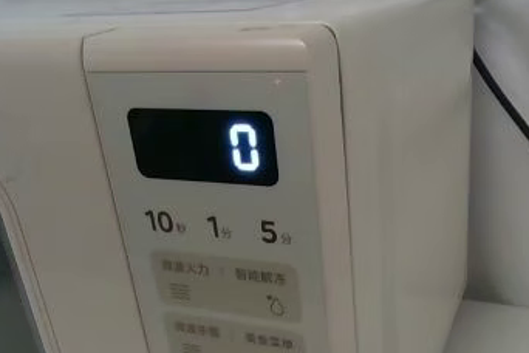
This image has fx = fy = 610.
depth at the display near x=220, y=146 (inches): 7.5
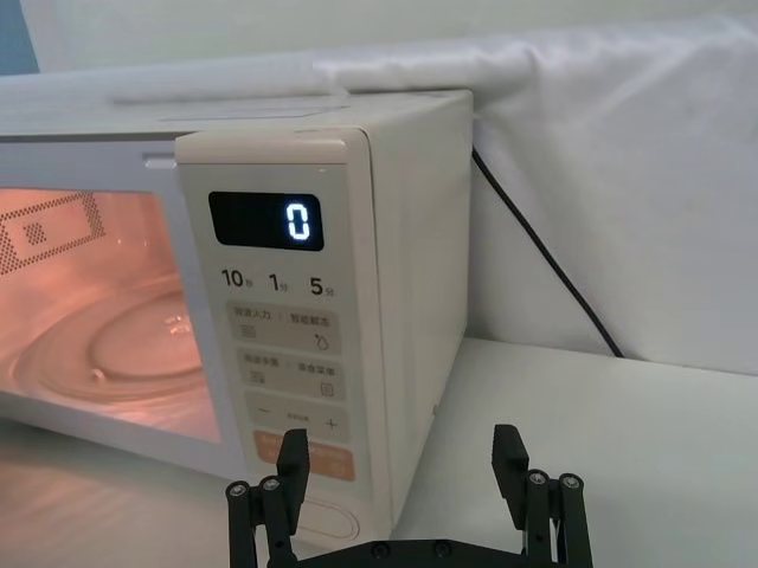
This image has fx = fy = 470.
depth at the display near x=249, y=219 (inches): 7.7
